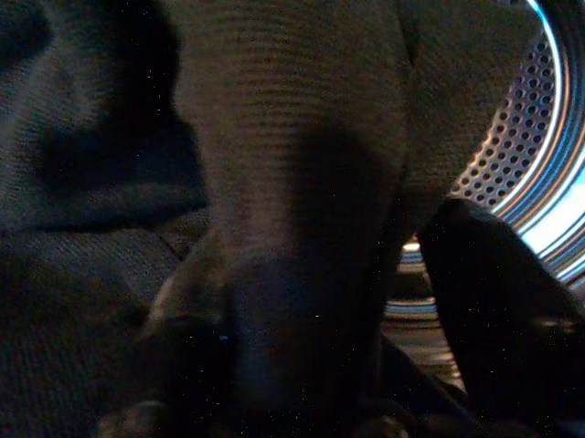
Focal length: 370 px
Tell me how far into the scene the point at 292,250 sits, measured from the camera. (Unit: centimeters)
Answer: About 5.5 cm.
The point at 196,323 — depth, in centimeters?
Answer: About 6.3 cm.
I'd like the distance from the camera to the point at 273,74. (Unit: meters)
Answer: About 0.053 m.
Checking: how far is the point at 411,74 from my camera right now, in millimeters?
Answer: About 63 mm.
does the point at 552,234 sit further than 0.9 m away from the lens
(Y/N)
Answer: N.
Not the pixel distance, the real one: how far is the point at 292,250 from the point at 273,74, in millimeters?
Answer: About 26 mm.
